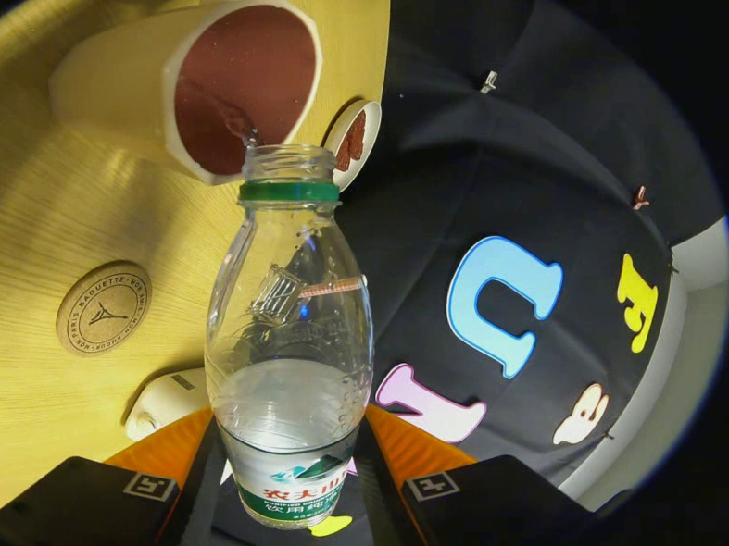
Input: What's the distance to the round cork coaster @ 104,308 from the camera position? I need it in cm.
Output: 18.9 centimetres.
Input: Please estimate how far the round cork coaster @ 104,308 lies from the small white dish @ 353,140. I need it in cm.
Output: 48.1 centimetres.
Input: Give me the range from the camera to the surface at 224,209. I need it in cm.
Output: 30.7 centimetres.
Input: Determine the additional camera distance of the surface at 62,415 over the surface at 84,156. I need it in cm.
Output: 3.8 centimetres.
